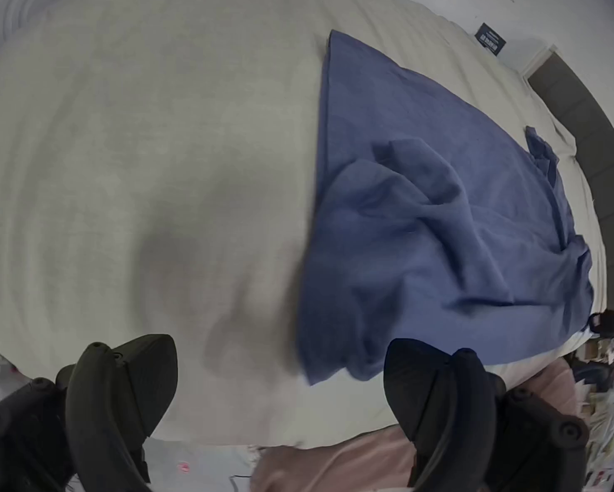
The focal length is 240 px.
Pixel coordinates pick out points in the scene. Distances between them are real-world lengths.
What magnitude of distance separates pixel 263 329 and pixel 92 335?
10.6cm

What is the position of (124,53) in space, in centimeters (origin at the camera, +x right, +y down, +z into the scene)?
(-17.8, -19.5, 13.3)

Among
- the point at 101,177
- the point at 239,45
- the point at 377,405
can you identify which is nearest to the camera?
the point at 101,177

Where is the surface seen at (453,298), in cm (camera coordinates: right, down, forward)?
(11.9, 4.2, 16.6)

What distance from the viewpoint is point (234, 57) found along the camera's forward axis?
15.9cm

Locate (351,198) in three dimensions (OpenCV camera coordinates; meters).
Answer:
(0.029, -0.031, 0.150)

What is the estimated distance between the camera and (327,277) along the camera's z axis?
0.140 meters

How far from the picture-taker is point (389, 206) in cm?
15.6

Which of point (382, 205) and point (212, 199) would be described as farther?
point (382, 205)

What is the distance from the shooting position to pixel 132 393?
55 millimetres

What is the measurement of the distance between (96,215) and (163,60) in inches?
6.07

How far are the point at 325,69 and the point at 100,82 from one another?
0.701ft

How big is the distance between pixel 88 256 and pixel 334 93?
22.0cm

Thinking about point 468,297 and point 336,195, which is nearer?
point 336,195

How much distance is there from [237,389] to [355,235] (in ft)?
0.388

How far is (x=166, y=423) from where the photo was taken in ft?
0.332

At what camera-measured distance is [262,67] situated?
163 millimetres

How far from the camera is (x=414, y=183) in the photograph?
165 millimetres

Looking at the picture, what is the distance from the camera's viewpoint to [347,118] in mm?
168

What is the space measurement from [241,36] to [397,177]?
206 millimetres

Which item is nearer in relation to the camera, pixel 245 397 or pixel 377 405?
pixel 245 397

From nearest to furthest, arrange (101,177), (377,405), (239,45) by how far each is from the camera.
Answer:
(101,177) → (377,405) → (239,45)

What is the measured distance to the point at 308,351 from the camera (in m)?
0.132
